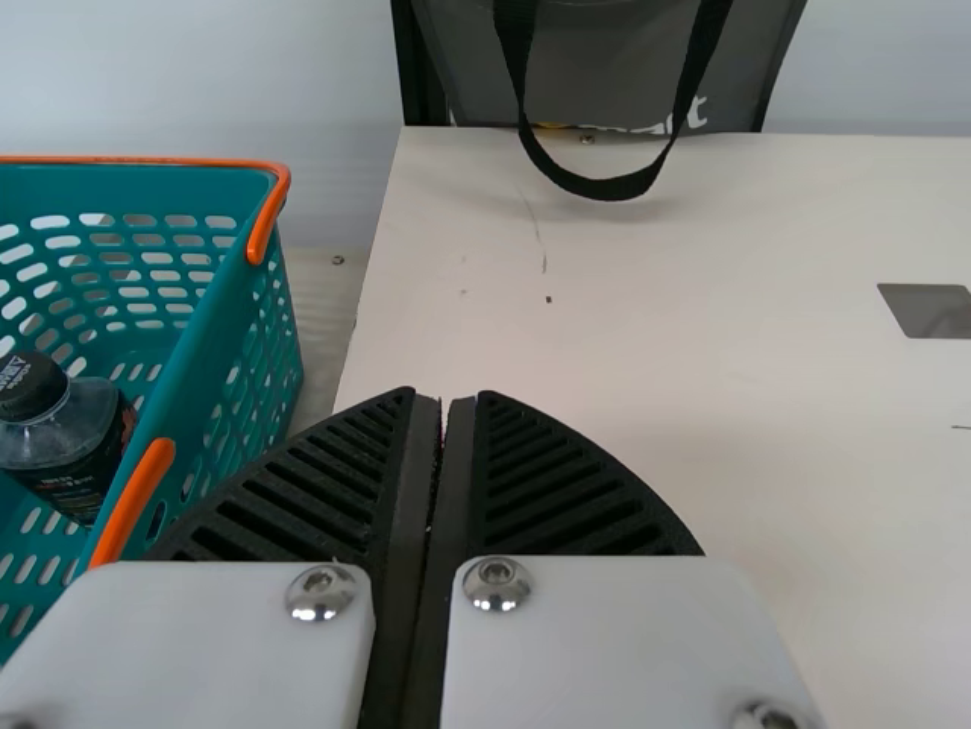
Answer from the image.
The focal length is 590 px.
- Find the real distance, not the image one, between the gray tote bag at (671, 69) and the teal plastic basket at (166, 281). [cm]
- 44.0 centimetres.
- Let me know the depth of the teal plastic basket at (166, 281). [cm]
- 50.8 centimetres.
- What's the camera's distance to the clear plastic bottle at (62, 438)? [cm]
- 34.0 centimetres.
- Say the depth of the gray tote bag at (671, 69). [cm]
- 41.4 centimetres.
